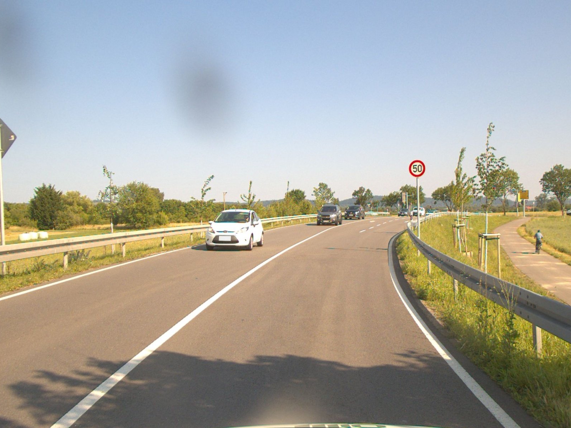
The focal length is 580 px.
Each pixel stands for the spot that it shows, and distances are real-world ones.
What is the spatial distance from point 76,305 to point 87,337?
2.39m

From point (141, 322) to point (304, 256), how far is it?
10739 mm

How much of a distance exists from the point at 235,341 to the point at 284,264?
915 centimetres

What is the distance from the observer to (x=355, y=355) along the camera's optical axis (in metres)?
6.15

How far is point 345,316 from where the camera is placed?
831cm

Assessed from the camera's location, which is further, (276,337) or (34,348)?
(276,337)

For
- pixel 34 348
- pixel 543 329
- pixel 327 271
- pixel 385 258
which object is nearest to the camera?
pixel 543 329

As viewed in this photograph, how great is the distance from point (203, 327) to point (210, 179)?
1316 inches

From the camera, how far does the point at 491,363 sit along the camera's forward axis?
5762 mm

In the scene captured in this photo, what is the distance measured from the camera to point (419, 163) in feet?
66.0

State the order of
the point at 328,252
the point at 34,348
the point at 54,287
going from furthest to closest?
the point at 328,252 > the point at 54,287 > the point at 34,348

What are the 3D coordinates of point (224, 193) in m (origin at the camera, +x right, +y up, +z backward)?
(-4.93, 1.56, -46.67)

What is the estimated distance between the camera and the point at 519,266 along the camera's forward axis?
1203 inches

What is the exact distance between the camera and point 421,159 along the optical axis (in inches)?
791

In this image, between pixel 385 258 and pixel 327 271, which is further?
pixel 385 258

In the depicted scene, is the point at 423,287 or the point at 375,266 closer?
the point at 423,287

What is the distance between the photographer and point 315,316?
822 cm

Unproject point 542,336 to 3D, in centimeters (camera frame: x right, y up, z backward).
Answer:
(280, -128, -619)

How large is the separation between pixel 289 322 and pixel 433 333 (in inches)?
74.3

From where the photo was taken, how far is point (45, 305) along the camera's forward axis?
29.7 ft

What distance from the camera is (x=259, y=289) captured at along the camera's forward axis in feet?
35.7

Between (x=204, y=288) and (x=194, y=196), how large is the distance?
29.1 metres

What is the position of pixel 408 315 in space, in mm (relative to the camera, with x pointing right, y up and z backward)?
(1815, -1423, -8416)
